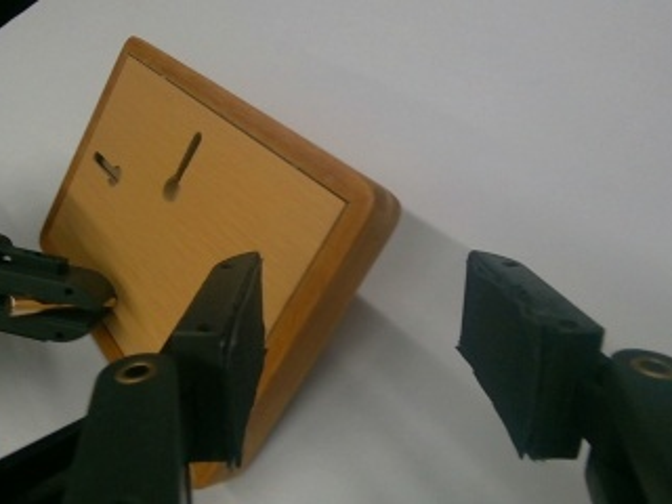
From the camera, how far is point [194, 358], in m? 0.068 meters
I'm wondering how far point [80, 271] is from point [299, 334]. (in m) 0.103 meters
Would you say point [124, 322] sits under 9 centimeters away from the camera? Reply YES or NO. NO
